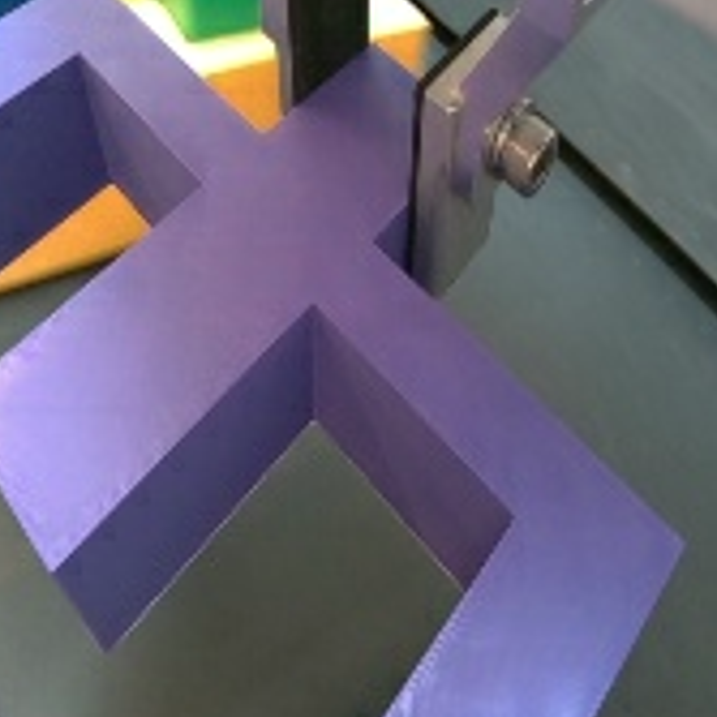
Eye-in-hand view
Of the two, pixel 706,349 and pixel 315,375, which one is farther back?
a. pixel 706,349
b. pixel 315,375
=> a
Give the depth of pixel 379,337 relative to the camera.
a. 26 millimetres
b. 12 millimetres
c. 118 millimetres
d. 56 millimetres
=> c
Please verify whether the lens is less than 160 millimetres from pixel 577,324.
a. Yes
b. No
=> b
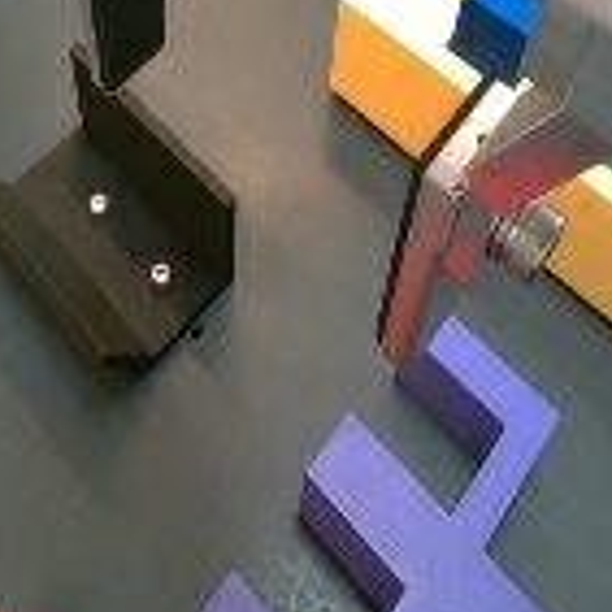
Of the two, pixel 549,36 and the black fixture seen at 110,240, which one is farther back?
a. the black fixture seen at 110,240
b. pixel 549,36
=> a
Give the depth of pixel 492,266 relative to the camera.
a. 1569 millimetres
b. 186 millimetres
c. 379 millimetres
d. 771 millimetres
=> c
Please verify whether the lens is less than 930 millimetres from the yellow board seen at 392,45.
a. Yes
b. No
=> a
